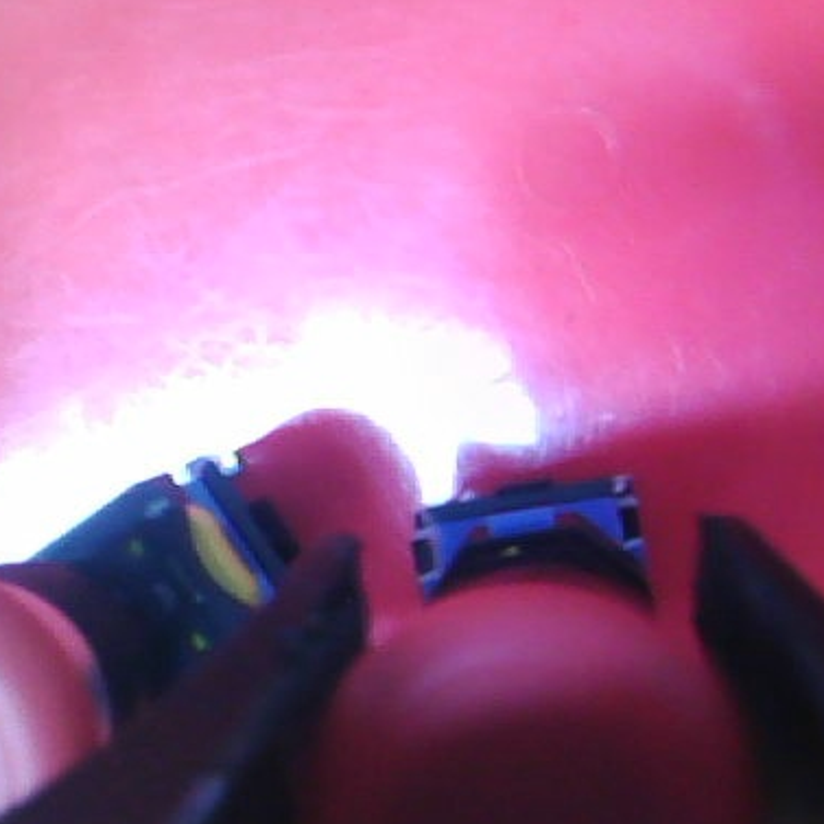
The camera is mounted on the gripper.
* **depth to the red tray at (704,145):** 16.0cm
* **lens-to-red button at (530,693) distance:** 8.4cm
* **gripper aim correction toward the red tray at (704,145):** 2.4cm to the right; 3.8cm up
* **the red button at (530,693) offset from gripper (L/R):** 0.2cm to the left
